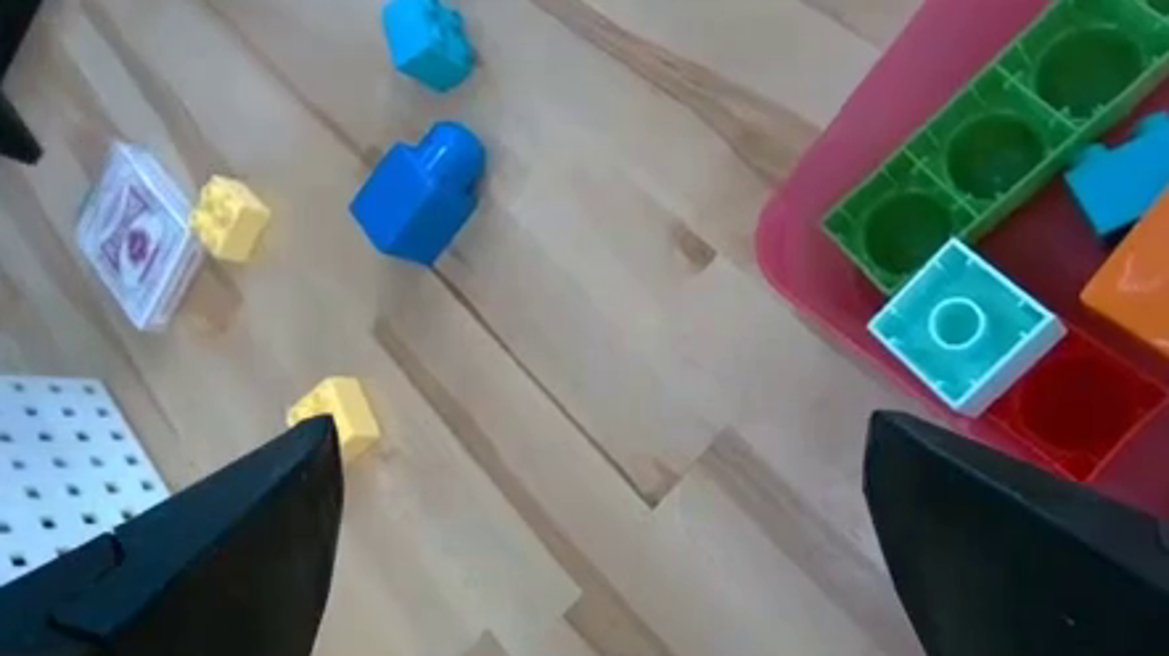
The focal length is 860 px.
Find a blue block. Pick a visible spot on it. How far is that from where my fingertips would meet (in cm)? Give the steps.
Where the fingertips would meet: pixel (623, 465), depth: about 10.9 cm
Blue block: pixel (413, 205), depth: about 35.3 cm
Ahead = object depth - fingertip depth = 35.3 - 10.9 = 24.4 cm
Right of the fingertips: about -6.2 cm
Down from the fingertips: about -6.5 cm
Distance = sqrt(ahead^2 + right^2 + down^2) = sqrt(24.4^2 + (-6.2)^2 + (-6.5)^2) = 26.0 cm
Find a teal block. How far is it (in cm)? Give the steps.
Location: (964, 326)
Edge pixels: (914, 275), (1015, 376)
Apparent size = sqrt((1015 - 914)^2 + (376 - 275)^2) = 143 px
True size: about 3.4 cm
Distance = focal length * true size / apparent size = 860 * 3.4 / 143 = 20.4 cm
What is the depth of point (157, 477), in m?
0.47
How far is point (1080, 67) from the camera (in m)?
0.23
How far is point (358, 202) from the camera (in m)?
0.37
